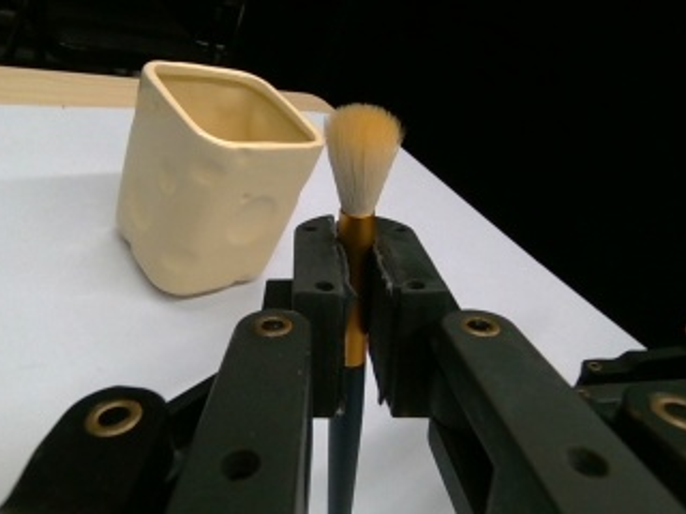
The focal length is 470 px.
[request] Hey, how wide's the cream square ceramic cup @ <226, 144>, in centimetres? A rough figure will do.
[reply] 10 centimetres
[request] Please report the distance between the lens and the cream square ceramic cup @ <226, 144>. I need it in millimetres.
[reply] 210 millimetres
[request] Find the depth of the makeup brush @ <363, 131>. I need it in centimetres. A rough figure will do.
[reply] 9 centimetres
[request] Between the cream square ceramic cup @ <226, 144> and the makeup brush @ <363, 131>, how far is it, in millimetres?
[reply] 133 millimetres
